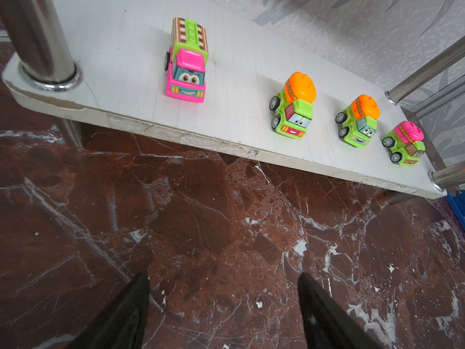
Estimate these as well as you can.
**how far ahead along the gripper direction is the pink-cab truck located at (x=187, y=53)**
Roughly 95 mm ahead of the tips.

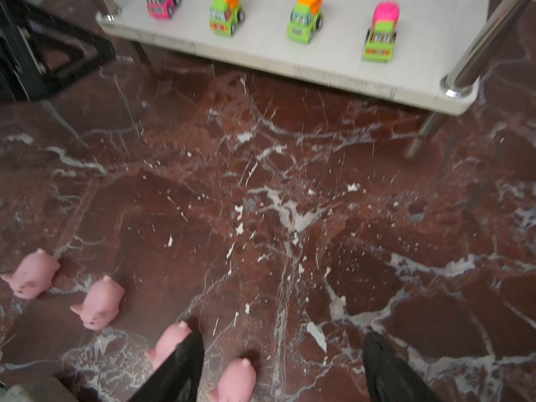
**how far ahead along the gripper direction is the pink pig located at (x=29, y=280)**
Roughly 132 mm ahead of the tips.

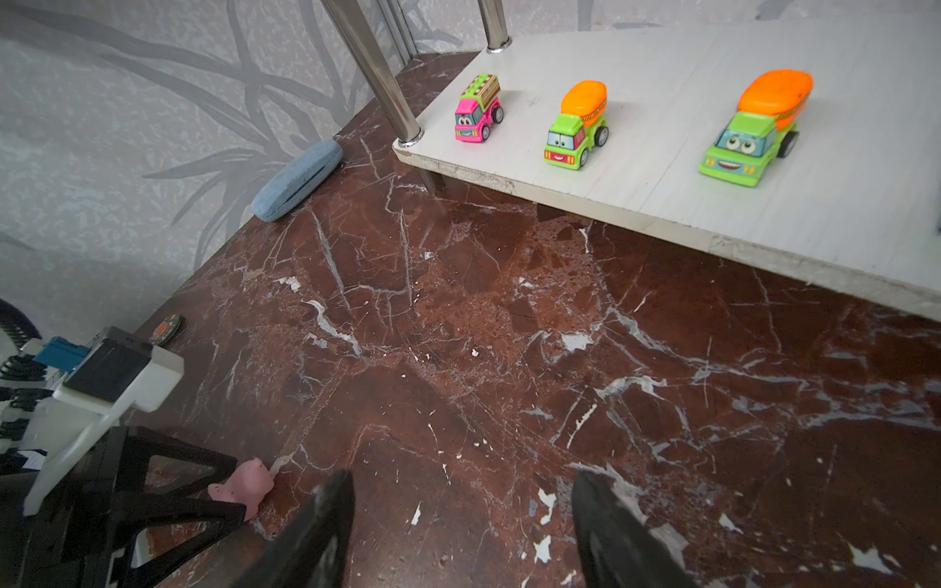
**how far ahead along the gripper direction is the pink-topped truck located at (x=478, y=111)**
Roughly 262 mm ahead of the tips.

